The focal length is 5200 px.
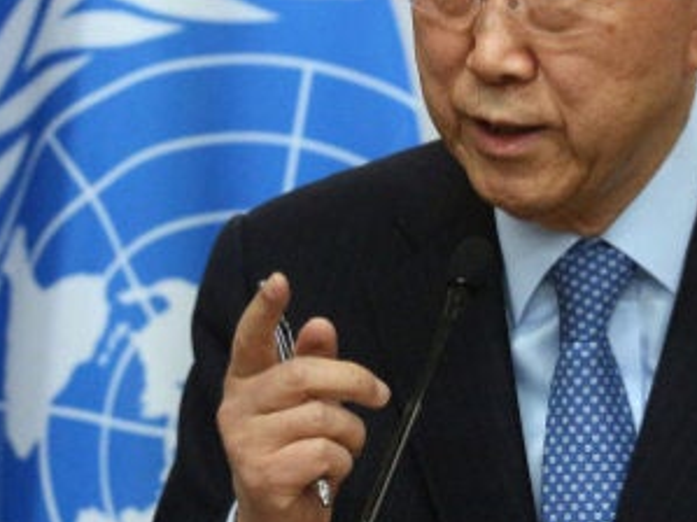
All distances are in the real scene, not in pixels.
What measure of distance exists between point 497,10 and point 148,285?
2136 mm

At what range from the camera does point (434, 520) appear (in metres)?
4.84

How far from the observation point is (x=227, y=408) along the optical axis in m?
4.33

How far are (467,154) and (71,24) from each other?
1996 millimetres

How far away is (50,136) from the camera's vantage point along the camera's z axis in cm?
665

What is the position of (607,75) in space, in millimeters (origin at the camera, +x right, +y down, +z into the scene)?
(233, -167, 4672)

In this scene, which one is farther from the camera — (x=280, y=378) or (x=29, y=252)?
(x=29, y=252)

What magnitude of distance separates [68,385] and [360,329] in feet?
5.45

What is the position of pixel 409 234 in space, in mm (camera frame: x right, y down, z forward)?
(61, -27, 5199)

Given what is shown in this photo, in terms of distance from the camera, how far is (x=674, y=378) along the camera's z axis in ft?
15.6

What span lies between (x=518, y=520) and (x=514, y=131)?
1.19 ft

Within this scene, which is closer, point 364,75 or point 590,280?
point 590,280

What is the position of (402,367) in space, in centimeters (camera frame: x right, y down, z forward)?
(5, 10, 498)

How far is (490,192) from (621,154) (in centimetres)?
19

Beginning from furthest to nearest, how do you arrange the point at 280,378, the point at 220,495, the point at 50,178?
the point at 50,178 → the point at 220,495 → the point at 280,378

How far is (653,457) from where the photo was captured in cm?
469

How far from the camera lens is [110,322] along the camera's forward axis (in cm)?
669

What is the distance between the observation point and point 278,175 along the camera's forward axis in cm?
672

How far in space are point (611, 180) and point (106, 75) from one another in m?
1.82

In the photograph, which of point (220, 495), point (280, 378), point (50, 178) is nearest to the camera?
point (280, 378)

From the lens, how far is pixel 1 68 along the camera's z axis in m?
6.68

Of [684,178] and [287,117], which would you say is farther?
[287,117]

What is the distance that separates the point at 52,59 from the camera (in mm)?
6657
